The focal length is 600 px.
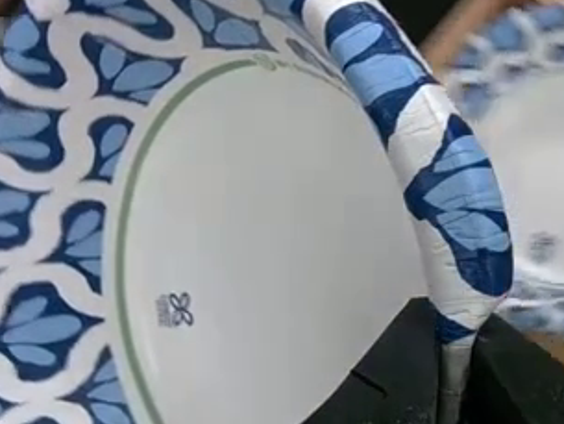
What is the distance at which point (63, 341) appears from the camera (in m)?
0.186

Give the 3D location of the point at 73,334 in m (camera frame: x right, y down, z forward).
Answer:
(-0.059, 0.035, 0.187)

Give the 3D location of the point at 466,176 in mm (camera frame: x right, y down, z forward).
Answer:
(28, -5, 87)

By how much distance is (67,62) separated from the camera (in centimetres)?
17.2

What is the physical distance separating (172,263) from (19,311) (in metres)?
0.043

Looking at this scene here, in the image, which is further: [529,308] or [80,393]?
[529,308]

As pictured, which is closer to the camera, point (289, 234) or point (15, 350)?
point (289, 234)

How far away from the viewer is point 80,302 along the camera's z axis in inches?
7.44

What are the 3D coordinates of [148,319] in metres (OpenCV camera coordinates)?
(-0.038, 0.032, 0.188)

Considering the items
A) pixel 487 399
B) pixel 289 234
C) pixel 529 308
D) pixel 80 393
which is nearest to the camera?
pixel 487 399

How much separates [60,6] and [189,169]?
50mm

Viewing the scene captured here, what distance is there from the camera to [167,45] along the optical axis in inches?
6.48

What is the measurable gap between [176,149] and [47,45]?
4.0cm

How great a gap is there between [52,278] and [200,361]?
0.049 m

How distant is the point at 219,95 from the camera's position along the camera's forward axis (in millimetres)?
167

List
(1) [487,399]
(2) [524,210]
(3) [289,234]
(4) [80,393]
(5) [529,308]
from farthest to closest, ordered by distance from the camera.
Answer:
1. (2) [524,210]
2. (5) [529,308]
3. (4) [80,393]
4. (3) [289,234]
5. (1) [487,399]

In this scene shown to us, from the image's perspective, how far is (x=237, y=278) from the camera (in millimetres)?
173

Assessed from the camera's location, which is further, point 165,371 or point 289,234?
point 165,371

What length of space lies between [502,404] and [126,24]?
0.133 meters

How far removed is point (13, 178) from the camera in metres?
0.184

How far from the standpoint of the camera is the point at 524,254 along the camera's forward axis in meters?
0.319

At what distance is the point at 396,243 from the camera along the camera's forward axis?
13.1 cm
